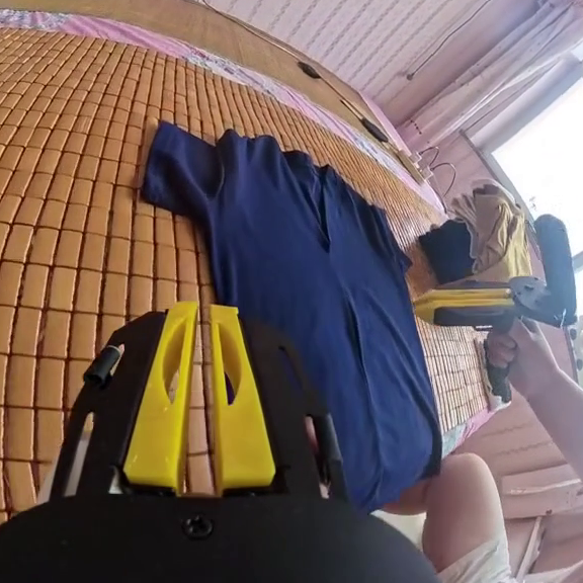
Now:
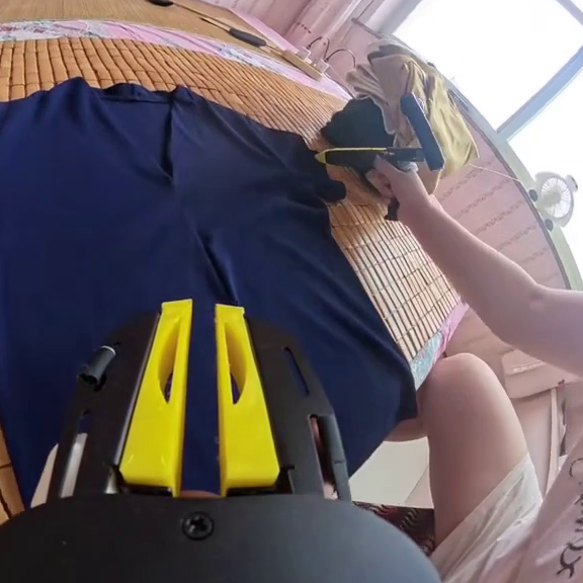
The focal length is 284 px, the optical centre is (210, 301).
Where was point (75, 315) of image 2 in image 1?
[277, 318]
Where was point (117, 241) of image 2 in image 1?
[303, 279]
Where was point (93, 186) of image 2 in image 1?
[289, 234]
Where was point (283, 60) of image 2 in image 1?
[398, 159]
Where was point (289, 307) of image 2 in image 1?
[384, 362]
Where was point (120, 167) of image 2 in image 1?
[304, 226]
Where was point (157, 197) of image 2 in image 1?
[324, 258]
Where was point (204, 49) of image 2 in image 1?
[346, 136]
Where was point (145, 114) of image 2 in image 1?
[315, 188]
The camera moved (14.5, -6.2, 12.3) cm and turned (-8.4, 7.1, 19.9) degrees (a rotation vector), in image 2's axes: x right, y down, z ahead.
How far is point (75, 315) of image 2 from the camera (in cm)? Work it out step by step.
Match in image 1: (277, 318)
Lens distortion: too large to triangulate
Depth by eye ≈ 22.1 cm
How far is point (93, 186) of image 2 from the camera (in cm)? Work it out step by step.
Match in image 1: (289, 234)
Lens distortion: too large to triangulate
Depth by eye ≈ 28.1 cm
